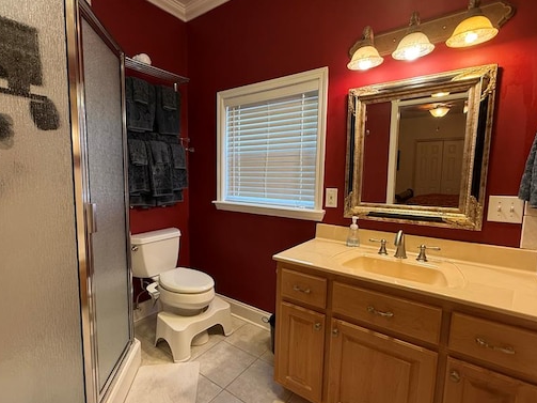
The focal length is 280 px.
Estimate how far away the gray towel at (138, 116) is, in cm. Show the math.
Edges: (141, 103), (141, 132)
True span: about 21.5 cm
Span in pixels = 132 - 103 = 29 px
Distance = focal length * true span / span in pixels = 280 * 21.5 / 29 = 207.6 cm
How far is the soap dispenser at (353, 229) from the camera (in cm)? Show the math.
Edges: (353, 215), (353, 246)
True span: about 18.6 cm
Span in pixels = 246 - 215 = 31 px
Distance = focal length * true span / span in pixels = 280 * 18.6 / 31 = 168.0 cm
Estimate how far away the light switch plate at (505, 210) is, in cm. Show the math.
Edges: (487, 209), (523, 209)
True span: about 17.1 cm
Span in pixels = 523 - 487 = 36 px
Distance = focal length * true span / span in pixels = 280 * 17.1 / 36 = 133.0 cm
